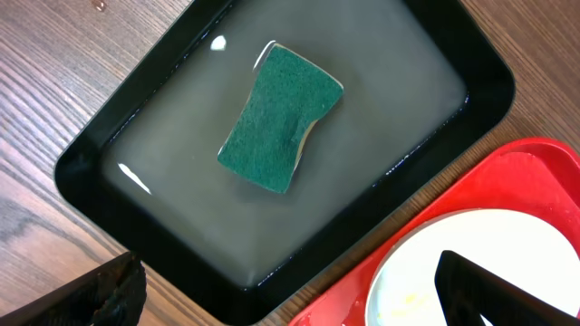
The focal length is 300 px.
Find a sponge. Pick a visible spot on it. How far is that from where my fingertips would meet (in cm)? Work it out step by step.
Where the fingertips would meet: pixel (287, 268), depth ≈ 9.5 cm
Sponge: pixel (296, 91), depth ≈ 19.2 cm
Forward = object depth - fingertip depth = 19.2 - 9.5 = 9.7 cm
Right of the fingertips ≈ 0.5 cm
Down from the fingertips ≈ -8.1 cm
Distance = sqrt(forward^2 + right^2 + down^2) = sqrt(9.7^2 + 0.5^2 + (-8.1)^2) = 12.6 cm
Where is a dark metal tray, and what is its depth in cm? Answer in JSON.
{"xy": [240, 304], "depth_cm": 24.9}
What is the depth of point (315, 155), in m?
0.235
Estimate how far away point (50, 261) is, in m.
0.259
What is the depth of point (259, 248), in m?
0.256
